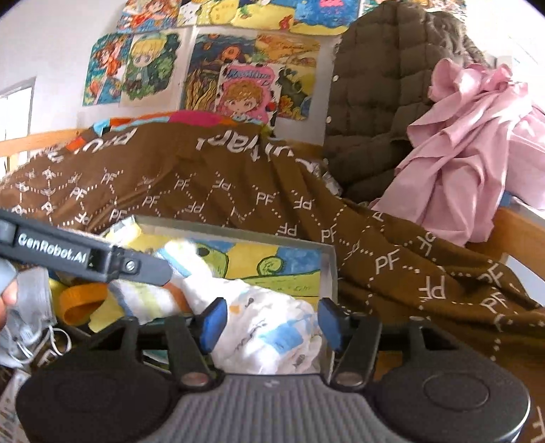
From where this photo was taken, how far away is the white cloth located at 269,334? That's 7.0 inches.
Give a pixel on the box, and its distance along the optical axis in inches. 327,277, 12.6 inches
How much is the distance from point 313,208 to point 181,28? Straight line: 40.0 inches.
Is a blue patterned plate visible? nope
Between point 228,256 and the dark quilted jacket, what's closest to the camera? Point 228,256, it seems.
